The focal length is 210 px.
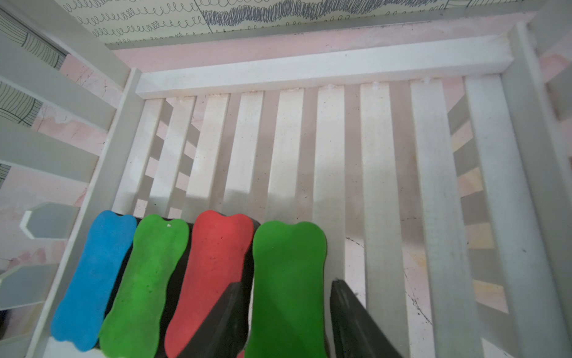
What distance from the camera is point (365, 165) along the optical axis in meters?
0.130

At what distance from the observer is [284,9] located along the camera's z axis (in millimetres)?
354

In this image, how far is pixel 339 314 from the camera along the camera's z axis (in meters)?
0.084

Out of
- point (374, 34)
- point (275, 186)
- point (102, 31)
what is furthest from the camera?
point (102, 31)

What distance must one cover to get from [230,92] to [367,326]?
0.541 ft

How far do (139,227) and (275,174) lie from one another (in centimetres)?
9.0

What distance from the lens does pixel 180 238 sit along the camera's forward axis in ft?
0.392

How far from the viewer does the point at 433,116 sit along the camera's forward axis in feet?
0.428

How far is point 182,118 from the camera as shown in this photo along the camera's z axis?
6.74 inches

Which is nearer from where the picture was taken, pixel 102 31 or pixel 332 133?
pixel 332 133

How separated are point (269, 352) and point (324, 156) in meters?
0.102

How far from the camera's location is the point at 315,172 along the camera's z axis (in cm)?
13.6

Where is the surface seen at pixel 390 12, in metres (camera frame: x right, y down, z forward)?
(0.172, -0.255, 0.336)

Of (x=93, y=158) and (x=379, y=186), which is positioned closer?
(x=379, y=186)

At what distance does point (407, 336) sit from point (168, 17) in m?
0.550

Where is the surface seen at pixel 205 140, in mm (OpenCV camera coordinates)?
(-63, -28, 160)

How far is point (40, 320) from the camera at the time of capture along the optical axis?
0.415 ft

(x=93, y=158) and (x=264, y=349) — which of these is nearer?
(x=264, y=349)

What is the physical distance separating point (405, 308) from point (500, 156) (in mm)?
95

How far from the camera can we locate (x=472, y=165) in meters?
0.121

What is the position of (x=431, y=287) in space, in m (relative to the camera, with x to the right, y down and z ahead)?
(0.073, 0.051, 0.105)

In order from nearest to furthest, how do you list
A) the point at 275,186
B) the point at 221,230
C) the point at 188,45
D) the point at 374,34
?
1. the point at 221,230
2. the point at 275,186
3. the point at 374,34
4. the point at 188,45

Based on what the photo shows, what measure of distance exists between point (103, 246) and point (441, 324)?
19.4 cm
